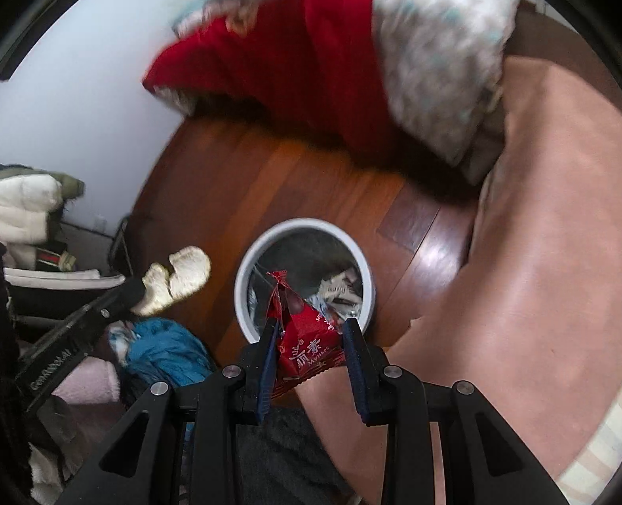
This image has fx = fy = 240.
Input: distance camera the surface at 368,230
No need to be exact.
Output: 64 centimeters
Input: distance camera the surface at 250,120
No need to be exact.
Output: 99 centimeters
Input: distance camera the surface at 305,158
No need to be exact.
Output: 79 centimeters
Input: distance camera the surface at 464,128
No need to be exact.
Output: 32 centimeters
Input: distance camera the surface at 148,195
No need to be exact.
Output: 127 centimeters
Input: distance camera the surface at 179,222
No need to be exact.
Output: 103 centimeters
